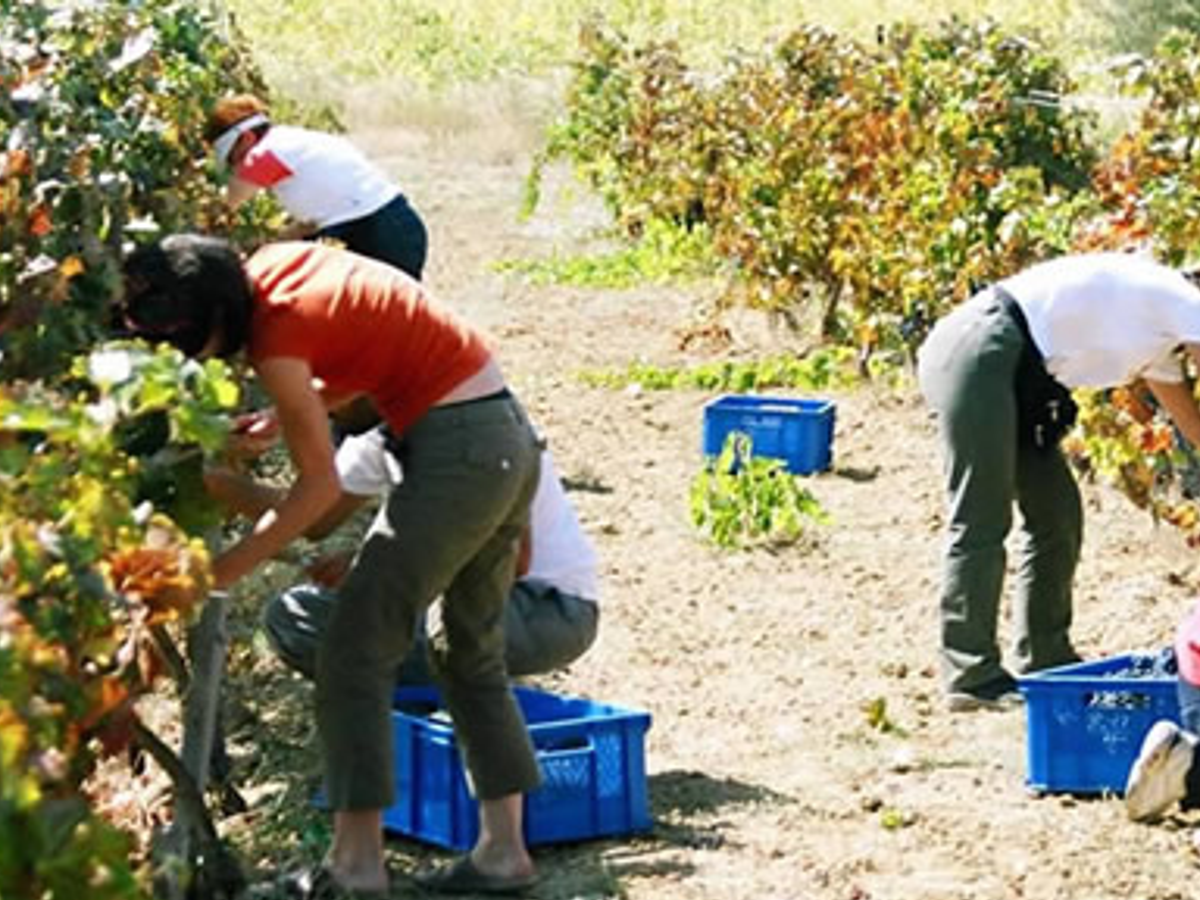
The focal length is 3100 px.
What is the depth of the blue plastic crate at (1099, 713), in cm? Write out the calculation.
Edges: (1023, 711), (1180, 711)
Physical size ≈ 32.0 cm
Apparent size = 1180 − 1023 = 157 px
Distance from the camera = focal length × physical size ÷ apparent size = 3100 × 32.0 ÷ 157 = 631.8 cm
